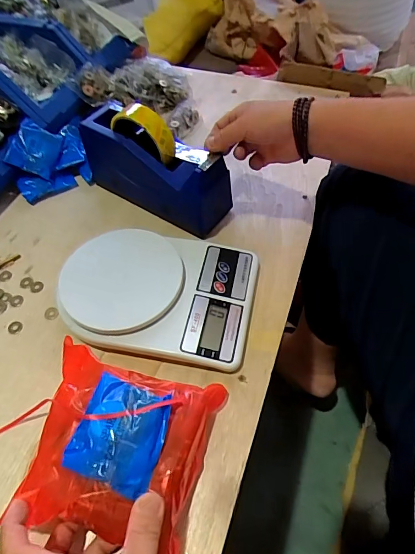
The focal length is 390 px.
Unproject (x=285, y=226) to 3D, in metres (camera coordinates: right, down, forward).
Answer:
(0.102, -0.067, 0.513)

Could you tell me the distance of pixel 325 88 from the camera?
2.287 ft

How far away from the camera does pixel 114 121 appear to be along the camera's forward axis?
18.76 inches

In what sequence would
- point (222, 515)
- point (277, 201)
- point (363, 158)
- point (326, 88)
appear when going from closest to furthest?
point (222, 515) → point (363, 158) → point (277, 201) → point (326, 88)

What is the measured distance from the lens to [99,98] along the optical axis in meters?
0.64

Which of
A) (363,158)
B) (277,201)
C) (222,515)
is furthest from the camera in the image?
(277,201)

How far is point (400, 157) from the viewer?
0.37 metres

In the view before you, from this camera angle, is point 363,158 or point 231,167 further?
point 231,167

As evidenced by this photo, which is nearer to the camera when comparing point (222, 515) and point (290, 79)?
point (222, 515)

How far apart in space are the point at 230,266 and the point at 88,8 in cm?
59.5

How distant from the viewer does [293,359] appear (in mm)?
736

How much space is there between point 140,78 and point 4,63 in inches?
8.28

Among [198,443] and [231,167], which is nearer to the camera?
[198,443]

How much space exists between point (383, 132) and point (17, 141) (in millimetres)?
476

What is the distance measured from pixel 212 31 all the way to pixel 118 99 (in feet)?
2.64

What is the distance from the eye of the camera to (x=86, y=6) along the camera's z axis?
2.345 ft

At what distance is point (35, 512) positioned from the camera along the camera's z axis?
0.29 m

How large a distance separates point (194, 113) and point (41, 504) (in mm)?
564

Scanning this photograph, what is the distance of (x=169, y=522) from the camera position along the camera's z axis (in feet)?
0.98

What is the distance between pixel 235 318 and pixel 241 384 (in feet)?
0.22

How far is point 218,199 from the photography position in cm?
49.2

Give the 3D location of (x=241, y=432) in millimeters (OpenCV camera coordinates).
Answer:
(31, 145, 365)

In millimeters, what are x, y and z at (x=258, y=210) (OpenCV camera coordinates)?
(70, -91, 535)
